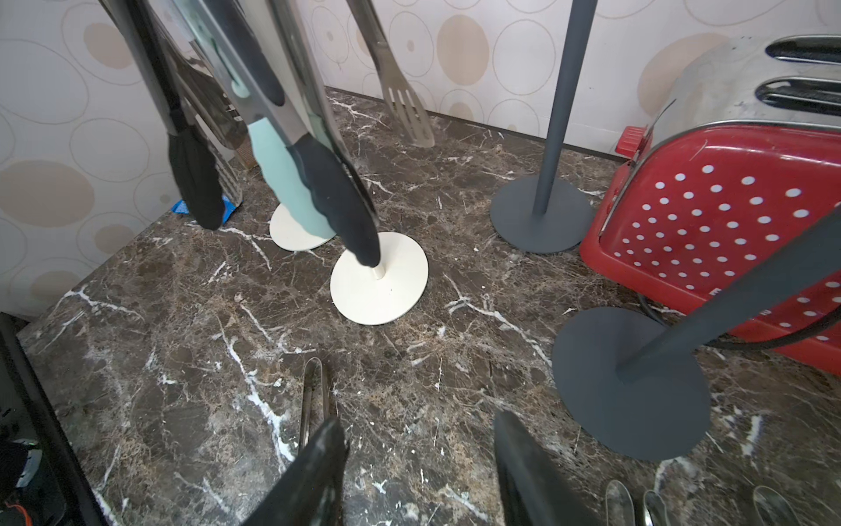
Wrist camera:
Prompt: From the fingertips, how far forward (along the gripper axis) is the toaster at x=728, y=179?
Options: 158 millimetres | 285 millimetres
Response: 158 millimetres

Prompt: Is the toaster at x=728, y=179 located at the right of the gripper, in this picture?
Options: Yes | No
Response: Yes

